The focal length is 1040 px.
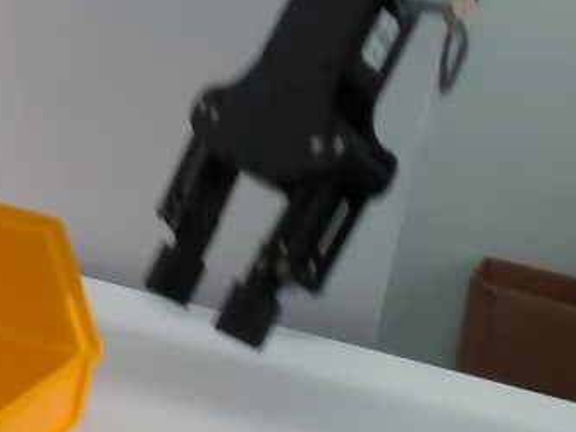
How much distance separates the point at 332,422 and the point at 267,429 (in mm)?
50

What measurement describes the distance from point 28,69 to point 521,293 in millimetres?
2215

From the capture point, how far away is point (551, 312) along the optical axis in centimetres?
278.8

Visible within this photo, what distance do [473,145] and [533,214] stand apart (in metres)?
0.243

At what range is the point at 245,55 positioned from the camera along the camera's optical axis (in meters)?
0.825

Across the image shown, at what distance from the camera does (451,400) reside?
0.743m

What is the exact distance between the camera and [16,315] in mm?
513

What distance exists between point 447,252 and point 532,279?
0.768 feet

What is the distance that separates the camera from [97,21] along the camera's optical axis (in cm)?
82.2

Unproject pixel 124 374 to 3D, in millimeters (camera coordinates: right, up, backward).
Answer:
(-102, -99, -652)

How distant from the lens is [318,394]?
2.275ft

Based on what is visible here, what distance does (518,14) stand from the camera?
2.692 metres

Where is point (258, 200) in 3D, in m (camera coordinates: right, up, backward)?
(-0.024, 0.012, -0.850)

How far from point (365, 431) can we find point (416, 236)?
2230mm

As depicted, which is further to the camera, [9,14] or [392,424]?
[9,14]

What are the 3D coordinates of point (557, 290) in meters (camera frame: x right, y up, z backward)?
(0.715, -0.195, -2.896)

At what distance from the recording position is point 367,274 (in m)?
0.862

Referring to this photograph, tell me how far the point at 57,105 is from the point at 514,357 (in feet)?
7.153

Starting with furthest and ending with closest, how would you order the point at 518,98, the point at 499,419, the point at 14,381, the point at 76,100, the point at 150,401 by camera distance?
the point at 518,98 → the point at 76,100 → the point at 499,419 → the point at 150,401 → the point at 14,381

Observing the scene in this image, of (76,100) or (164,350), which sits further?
(76,100)

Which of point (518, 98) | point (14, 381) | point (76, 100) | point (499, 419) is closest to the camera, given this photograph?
point (14, 381)

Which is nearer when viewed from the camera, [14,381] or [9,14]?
[14,381]

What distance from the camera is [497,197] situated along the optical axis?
2824 mm
